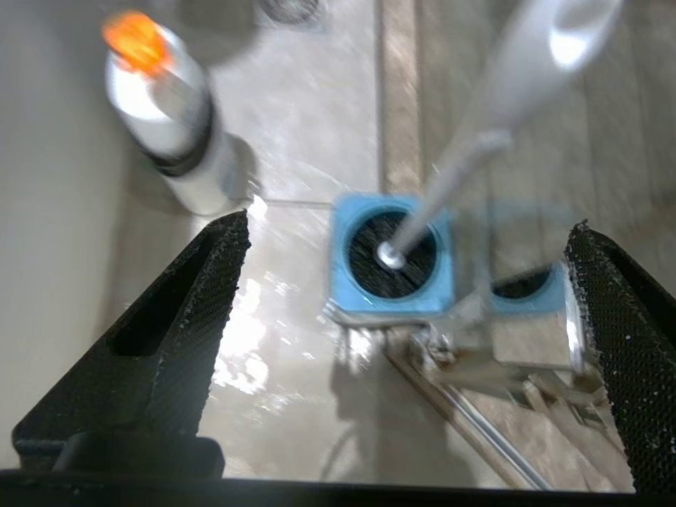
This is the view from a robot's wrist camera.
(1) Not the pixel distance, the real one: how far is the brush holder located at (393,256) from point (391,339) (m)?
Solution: 0.175 m
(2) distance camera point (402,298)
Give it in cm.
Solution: 37.3 cm
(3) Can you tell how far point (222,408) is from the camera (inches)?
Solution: 20.0 in
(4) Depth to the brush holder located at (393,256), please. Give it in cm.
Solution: 37.9 cm
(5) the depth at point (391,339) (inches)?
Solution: 20.6 in
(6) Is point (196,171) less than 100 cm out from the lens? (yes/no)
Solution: Yes
